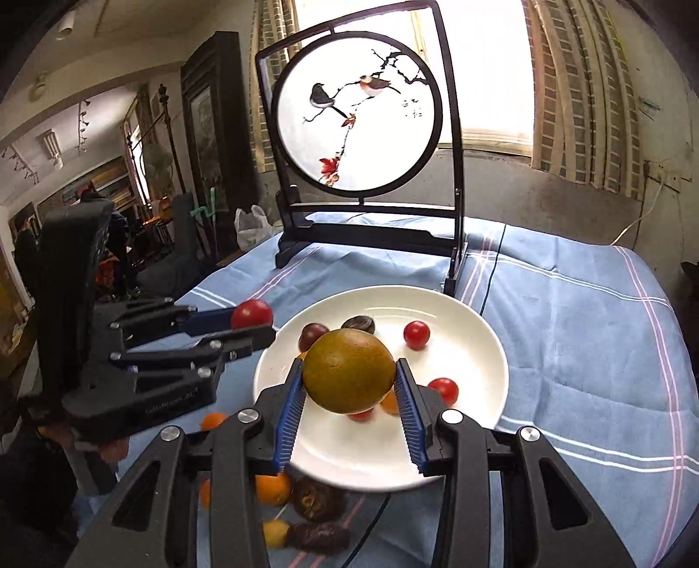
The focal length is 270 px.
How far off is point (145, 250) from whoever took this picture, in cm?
Approximately 303.9 centimetres
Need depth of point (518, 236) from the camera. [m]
Approximately 0.490 metres
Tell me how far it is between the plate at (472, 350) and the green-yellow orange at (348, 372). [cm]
Approximately 21.7 centimetres
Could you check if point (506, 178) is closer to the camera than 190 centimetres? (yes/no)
Yes
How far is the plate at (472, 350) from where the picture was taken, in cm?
Approximately 27.1 centimetres
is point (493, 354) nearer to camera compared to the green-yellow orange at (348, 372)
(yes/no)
No
